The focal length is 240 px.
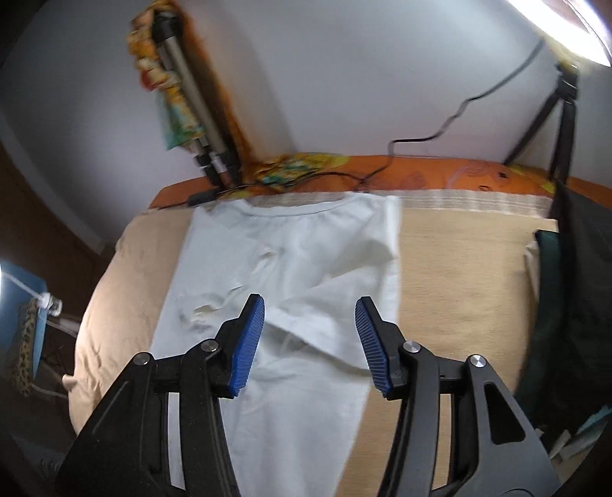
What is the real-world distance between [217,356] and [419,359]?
7.1 cm

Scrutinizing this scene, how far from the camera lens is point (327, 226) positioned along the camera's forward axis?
25.4cm

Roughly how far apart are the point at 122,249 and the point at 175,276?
0.265 meters

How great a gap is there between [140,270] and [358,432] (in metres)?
0.398

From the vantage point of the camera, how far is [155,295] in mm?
288

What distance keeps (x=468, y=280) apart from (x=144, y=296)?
0.419 m

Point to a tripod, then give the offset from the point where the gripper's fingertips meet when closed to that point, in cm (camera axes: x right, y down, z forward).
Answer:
(191, 99), offset (-15.5, -23.3, 12.3)

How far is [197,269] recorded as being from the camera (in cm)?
26.8

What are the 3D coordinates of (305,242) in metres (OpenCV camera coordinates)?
(0.001, -0.002, 0.250)

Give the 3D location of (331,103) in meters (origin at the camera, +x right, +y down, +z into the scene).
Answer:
(0.038, -0.200, 0.294)

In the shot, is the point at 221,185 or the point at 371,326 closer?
the point at 371,326

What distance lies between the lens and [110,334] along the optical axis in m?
0.275

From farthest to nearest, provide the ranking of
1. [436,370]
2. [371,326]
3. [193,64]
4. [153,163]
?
[153,163] → [193,64] → [371,326] → [436,370]

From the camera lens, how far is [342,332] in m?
0.187

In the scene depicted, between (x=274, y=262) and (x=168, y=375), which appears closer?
(x=168, y=375)

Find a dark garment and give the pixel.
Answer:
(570, 306)

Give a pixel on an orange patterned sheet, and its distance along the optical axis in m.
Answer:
(440, 172), 0.280 m

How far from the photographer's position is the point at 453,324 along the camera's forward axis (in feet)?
0.540

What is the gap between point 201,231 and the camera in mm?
299

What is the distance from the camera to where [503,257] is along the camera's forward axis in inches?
7.08
